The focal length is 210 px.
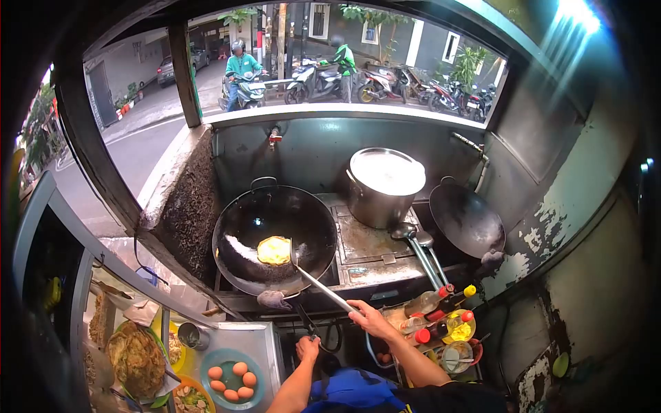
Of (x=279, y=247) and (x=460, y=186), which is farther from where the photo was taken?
(x=460, y=186)

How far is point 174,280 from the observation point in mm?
1545

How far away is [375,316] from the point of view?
18.99 inches

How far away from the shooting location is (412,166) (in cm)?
86.1

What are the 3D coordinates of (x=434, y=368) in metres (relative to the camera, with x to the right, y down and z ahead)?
(0.223, 0.344, 0.333)

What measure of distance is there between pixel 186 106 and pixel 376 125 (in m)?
0.869

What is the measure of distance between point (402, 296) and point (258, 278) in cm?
62.7

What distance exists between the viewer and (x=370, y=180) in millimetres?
813

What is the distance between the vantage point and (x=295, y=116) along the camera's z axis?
86.4 centimetres

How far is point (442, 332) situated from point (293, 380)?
48.8 centimetres

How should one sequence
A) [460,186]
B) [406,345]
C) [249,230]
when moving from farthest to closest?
[460,186] → [249,230] → [406,345]

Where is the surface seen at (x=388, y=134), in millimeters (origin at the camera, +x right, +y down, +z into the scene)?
(268, -384, 958)

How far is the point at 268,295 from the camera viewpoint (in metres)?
0.578

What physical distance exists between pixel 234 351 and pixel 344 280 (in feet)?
1.572

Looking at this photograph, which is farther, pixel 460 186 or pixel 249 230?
pixel 460 186

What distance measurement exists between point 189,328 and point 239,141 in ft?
2.632

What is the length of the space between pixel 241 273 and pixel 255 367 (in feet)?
1.145

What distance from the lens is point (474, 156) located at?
110.0 cm

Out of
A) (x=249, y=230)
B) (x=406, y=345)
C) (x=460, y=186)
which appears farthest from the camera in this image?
(x=460, y=186)

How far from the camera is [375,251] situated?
0.849 meters

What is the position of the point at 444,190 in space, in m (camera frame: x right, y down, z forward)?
(0.608, -0.125, 1.042)

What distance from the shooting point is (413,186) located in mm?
825
